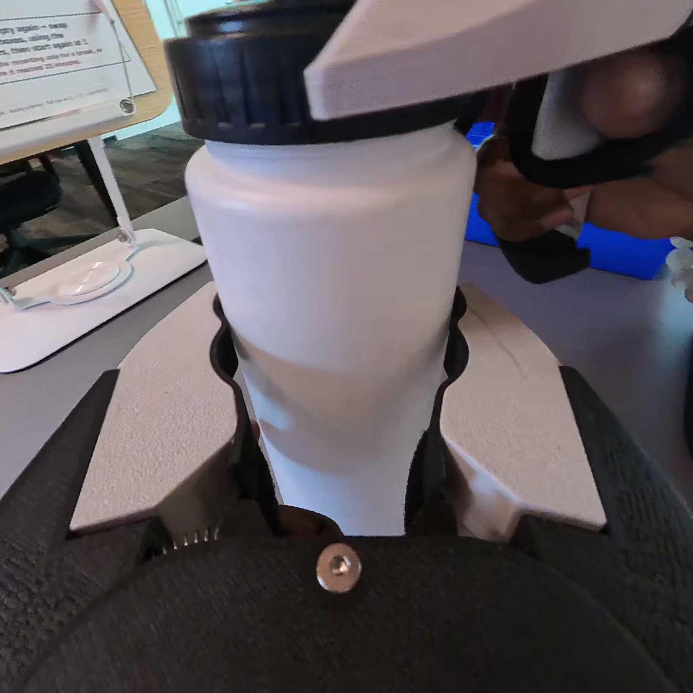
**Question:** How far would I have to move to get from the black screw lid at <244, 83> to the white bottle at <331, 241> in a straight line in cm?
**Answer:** ~2.9 cm

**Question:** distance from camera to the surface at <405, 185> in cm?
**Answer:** ~6.6 cm

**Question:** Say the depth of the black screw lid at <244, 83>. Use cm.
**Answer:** ~5.5 cm

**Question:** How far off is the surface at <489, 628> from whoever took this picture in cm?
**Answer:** ~4.8 cm

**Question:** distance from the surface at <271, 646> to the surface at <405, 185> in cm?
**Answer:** ~6.9 cm

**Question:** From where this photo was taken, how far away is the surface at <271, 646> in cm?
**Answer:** ~4.6 cm

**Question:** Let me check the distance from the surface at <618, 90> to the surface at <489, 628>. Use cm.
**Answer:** ~9.1 cm

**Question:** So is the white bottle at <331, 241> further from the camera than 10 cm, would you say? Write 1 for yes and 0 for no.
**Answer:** 0

